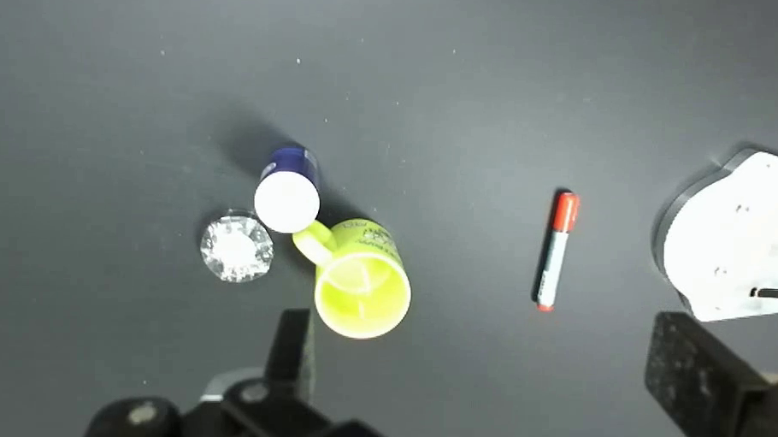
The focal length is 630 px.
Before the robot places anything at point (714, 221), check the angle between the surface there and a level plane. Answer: 0°.
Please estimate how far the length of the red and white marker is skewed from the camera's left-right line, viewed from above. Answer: 83°.
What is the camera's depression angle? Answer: 69°.
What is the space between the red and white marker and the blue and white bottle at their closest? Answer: 25 cm.
